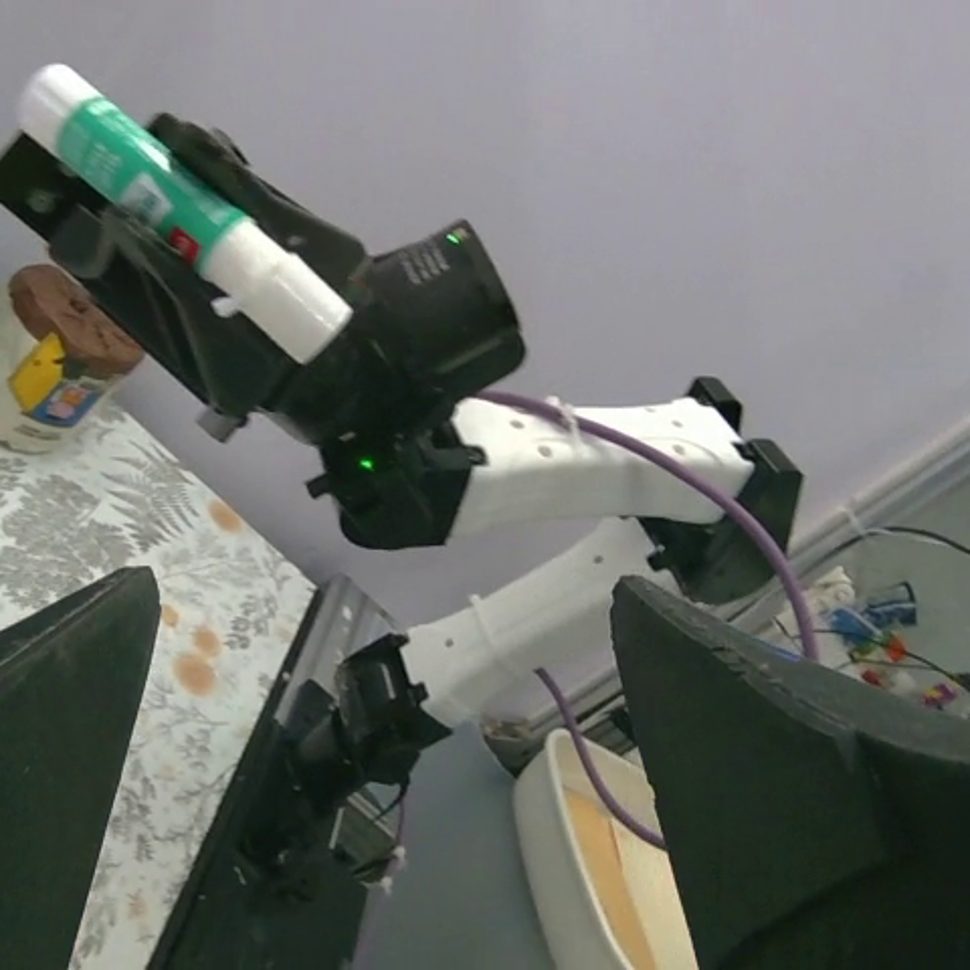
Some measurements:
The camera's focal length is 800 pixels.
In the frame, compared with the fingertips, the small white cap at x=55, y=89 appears higher.
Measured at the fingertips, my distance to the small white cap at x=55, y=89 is 14.4 centimeters.
